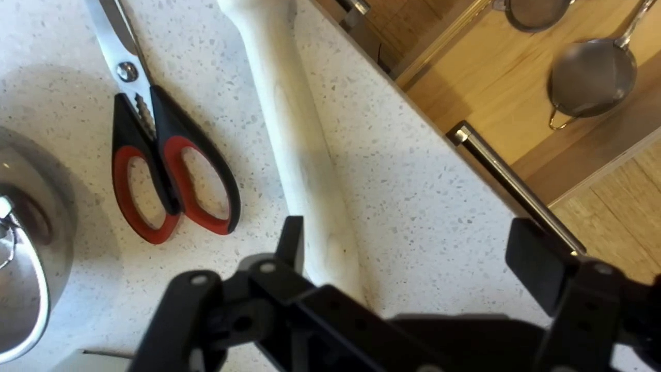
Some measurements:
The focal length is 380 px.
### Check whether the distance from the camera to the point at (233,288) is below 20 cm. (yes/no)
Yes

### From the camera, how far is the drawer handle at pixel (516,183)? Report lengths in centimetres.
33.5

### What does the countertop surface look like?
It is a pale surface covered in small darker speckles.

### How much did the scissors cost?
I can't tell the price of the scissors from the photo.

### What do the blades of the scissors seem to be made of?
They seem to be made of metal.

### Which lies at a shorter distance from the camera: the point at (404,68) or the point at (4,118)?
point at (4,118)

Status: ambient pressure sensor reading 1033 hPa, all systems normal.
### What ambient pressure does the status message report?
The status message reports an ambient pressure of 1033 hPa.

